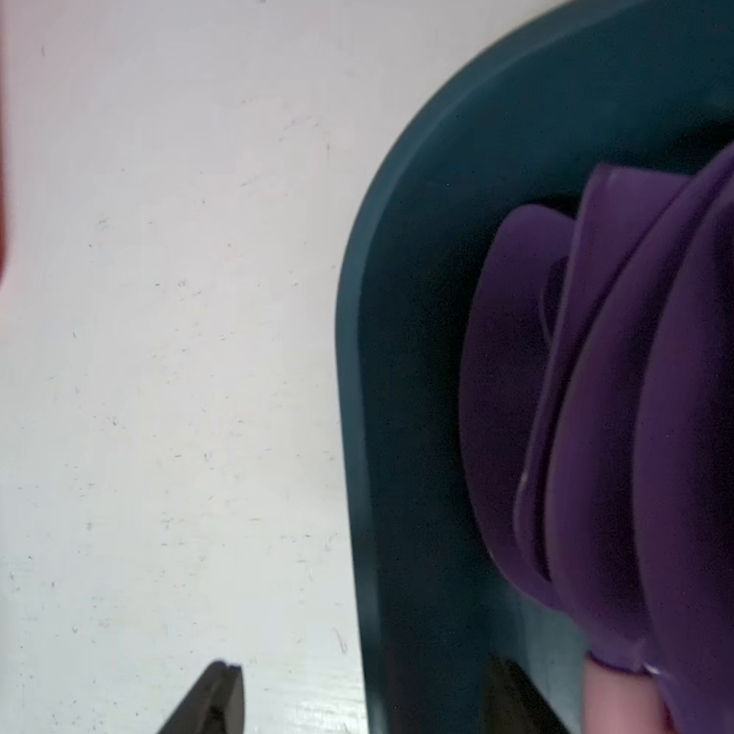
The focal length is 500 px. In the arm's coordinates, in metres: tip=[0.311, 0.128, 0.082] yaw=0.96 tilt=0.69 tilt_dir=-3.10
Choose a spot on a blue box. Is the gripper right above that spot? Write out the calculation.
Blue box: at (413, 346)
Spot straight below the gripper: (371, 673)
Gap right in the image ≈ 0.001 m
Gap up in the image ≈ 0.064 m
Image right, in the arm's axes = (cos(yaw), sin(yaw)) = (cos(0.96), sin(0.96)) = (0.574, 0.819)
Image up, in the arm's axes = (-sin(yaw), cos(yaw)) = (-0.819, 0.574)
Move = gap right × image right + gap up × image up = 0.001 × (0.574, 0.819) + 0.064 × (-0.819, 0.574) = (-0.052, 0.038) m
Target = tip + move = (0.311, 0.128) + (-0.052, 0.038) = (0.259, 0.166) m
Length of the move = √((-0.052)² + 0.038²) = 0.064 m
Lined up (within 0.02 m)? 0.064 ≥ 0.02, so no
